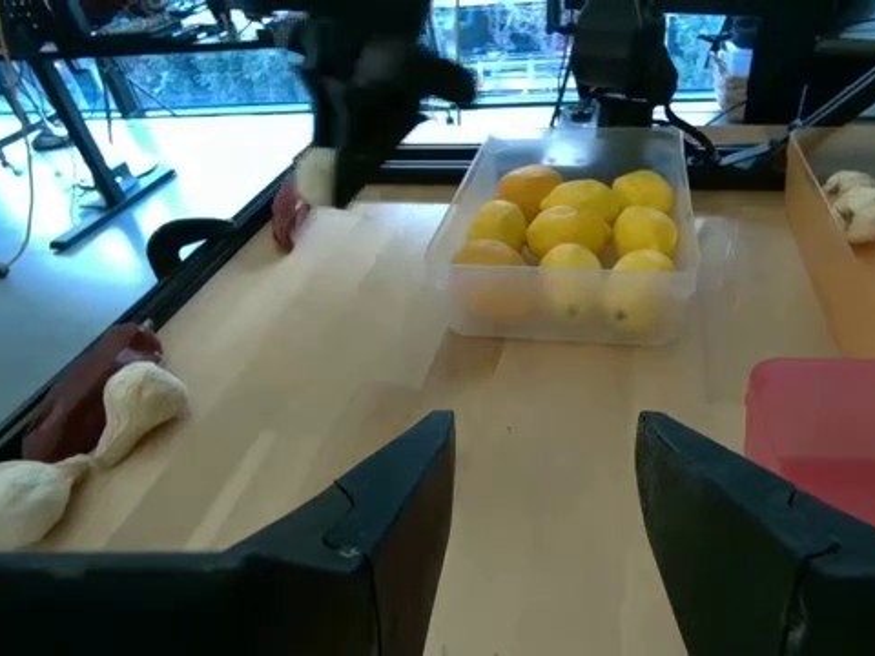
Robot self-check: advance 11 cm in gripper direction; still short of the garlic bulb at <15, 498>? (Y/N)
Y
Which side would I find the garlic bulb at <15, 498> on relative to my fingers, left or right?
Left
